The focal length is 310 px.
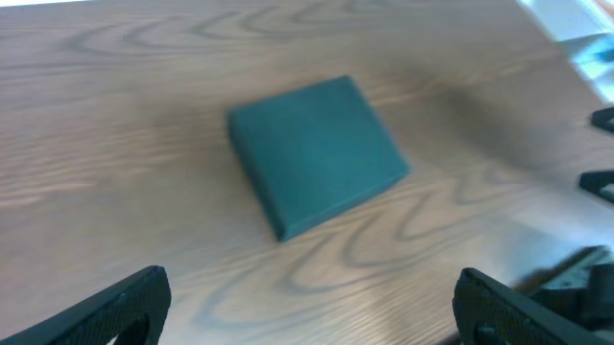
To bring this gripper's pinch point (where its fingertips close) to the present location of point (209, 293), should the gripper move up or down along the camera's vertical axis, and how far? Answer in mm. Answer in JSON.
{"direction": "down", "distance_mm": 121}

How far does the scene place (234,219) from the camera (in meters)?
0.444

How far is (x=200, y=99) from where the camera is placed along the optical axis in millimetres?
509

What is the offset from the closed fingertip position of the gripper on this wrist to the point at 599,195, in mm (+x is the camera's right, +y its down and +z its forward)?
(220, -18, 138)

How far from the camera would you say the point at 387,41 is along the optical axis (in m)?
0.670

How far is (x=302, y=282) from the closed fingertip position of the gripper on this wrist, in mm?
356

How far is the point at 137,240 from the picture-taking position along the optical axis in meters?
0.404

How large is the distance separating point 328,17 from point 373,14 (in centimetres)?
11.3

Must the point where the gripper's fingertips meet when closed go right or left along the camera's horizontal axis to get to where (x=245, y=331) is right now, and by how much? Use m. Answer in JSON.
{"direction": "left", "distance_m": 0.080}

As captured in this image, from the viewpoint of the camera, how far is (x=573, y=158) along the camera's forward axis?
656 millimetres

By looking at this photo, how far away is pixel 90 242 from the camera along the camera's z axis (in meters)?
0.390

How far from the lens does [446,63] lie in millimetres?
685

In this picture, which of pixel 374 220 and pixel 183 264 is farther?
pixel 374 220

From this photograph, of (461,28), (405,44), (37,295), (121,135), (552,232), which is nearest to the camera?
(37,295)

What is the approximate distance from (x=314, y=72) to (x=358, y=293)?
0.396m

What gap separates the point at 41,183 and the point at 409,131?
574 mm

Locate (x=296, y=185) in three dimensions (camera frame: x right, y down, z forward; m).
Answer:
(-0.016, 0.015, 0.394)

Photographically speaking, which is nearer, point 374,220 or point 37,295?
point 37,295

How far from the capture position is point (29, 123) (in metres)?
0.432

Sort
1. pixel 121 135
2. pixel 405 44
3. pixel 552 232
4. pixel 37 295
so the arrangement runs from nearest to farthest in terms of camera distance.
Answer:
pixel 37 295
pixel 121 135
pixel 552 232
pixel 405 44

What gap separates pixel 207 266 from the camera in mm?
411

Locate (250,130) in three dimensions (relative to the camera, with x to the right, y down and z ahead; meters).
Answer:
(-0.077, -0.056, 0.410)

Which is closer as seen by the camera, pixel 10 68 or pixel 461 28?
pixel 10 68

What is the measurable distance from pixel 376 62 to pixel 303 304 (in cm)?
48.1

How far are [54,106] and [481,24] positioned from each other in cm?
91.3

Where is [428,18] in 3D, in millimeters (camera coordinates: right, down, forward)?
(283, -369, 735)

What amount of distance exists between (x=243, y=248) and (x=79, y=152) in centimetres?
26.6
